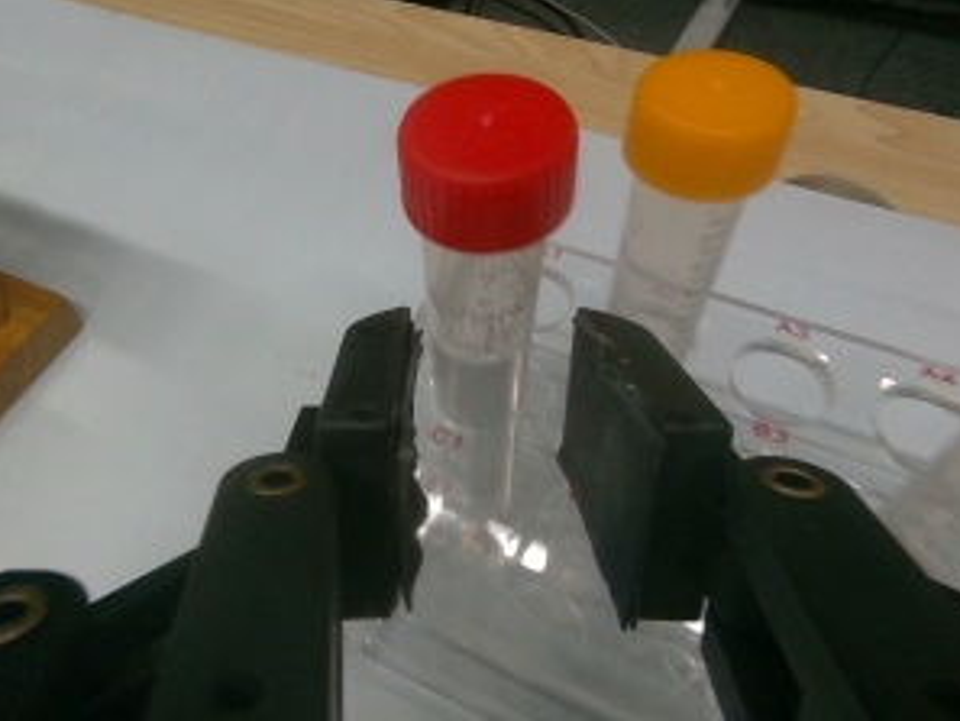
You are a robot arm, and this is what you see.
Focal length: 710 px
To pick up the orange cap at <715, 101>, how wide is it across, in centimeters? approx. 1.9 centimeters
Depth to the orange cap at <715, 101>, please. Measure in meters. approx. 0.090 meters
